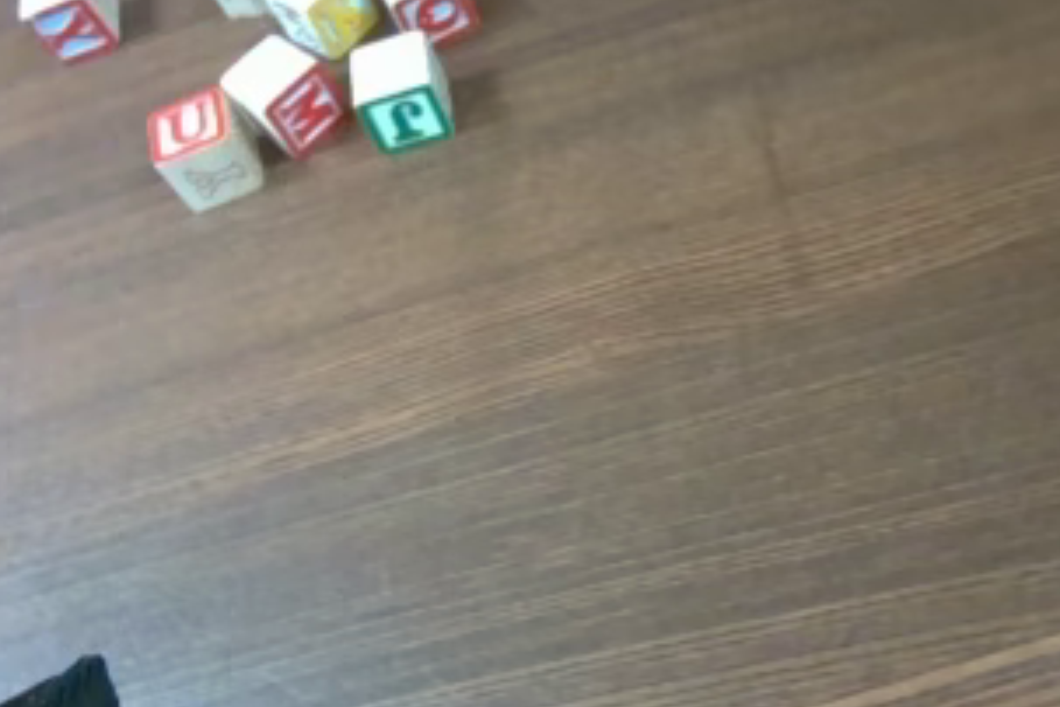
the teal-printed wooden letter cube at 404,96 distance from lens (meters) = 0.419
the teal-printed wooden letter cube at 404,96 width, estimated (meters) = 0.035
